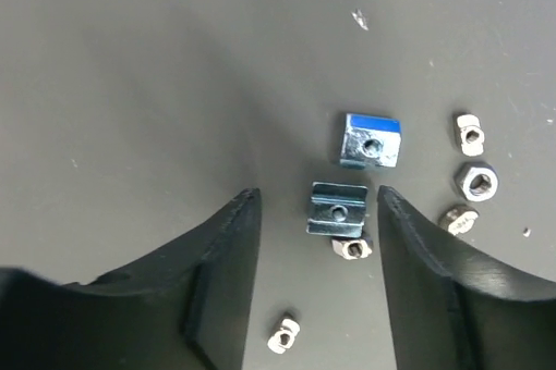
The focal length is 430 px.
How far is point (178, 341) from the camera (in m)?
0.065
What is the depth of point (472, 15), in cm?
14.3
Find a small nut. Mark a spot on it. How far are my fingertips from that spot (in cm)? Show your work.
Where the fingertips would meet: pixel (317, 198), depth ≈ 14.9 cm
Small nut: pixel (475, 180), depth ≈ 15.9 cm
Forward = object depth − fingertip depth = 15.9 − 14.9 = 1.0 cm
Right of the fingertips ≈ 5.9 cm
Down from the fingertips ≈ -0.5 cm
Distance = √(forward² + right² + down²) = √(1.0² + 5.9² + (-0.5)²) = 6.0 cm
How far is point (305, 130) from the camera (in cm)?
14.7
